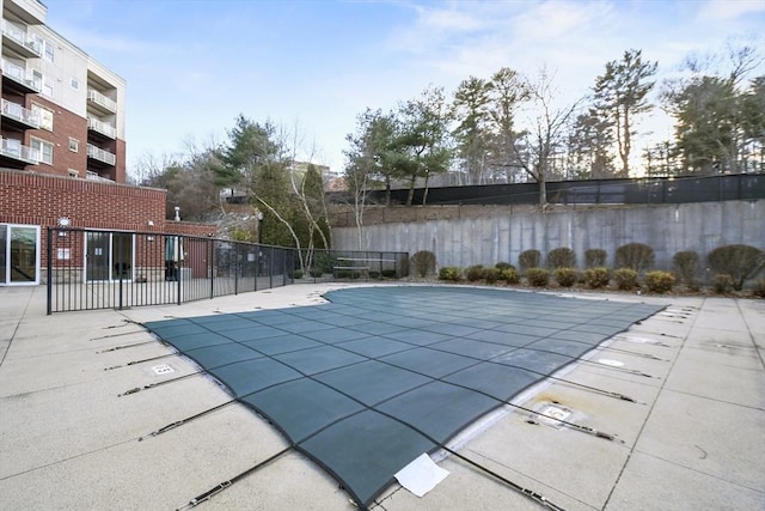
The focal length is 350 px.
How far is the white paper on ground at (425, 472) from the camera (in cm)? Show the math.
Endpoints: (405, 489), (436, 463)
Real span ≈ 20.3 cm
Span in pixels = √((436 − 405)² + (489 − 463)²) = 40 px
Depth = focal length × real span ÷ span in pixels = 350 × 20.3 ÷ 40 = 177.6 cm
